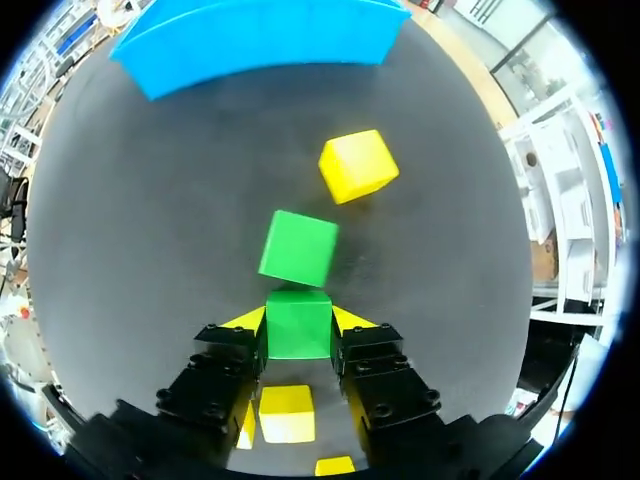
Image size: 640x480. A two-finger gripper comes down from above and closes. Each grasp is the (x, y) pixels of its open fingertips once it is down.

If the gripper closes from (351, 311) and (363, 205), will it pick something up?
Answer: No

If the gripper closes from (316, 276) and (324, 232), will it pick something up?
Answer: No

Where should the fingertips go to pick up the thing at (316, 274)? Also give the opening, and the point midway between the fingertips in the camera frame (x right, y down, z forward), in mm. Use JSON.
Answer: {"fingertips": [[251, 238], [346, 261]], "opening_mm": 52, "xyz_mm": [-4, 9, 110]}

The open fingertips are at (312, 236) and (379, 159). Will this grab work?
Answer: No

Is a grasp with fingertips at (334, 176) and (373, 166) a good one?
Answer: No

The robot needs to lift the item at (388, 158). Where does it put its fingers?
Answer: [[328, 119], [388, 230]]

